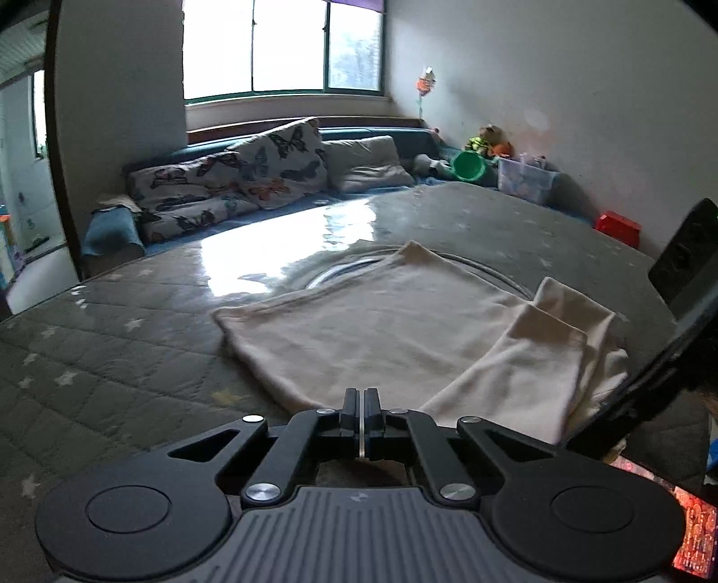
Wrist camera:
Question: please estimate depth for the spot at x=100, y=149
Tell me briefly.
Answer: Its depth is about 1.212 m.

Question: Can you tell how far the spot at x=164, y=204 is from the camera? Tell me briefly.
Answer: About 1.356 m from the camera.

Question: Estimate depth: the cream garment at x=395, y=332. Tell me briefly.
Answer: About 0.292 m from the camera.

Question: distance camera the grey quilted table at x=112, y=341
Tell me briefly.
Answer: Maybe 0.270 m.

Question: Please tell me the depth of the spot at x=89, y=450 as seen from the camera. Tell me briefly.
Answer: I'd say 0.170 m.

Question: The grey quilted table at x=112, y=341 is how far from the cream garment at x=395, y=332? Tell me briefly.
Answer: I get 0.283 m.

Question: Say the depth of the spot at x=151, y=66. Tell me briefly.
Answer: 1.146 m or so.

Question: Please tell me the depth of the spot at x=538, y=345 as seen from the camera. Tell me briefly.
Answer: The camera is 0.269 m from the spot at x=538, y=345.

